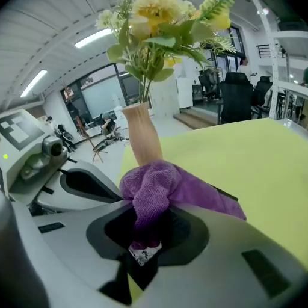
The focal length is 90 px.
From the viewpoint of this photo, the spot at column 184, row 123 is 246cm away.
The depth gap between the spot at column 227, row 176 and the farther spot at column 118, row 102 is 264cm.
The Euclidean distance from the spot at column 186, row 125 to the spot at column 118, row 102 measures 237cm.
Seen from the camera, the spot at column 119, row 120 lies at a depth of 308cm.
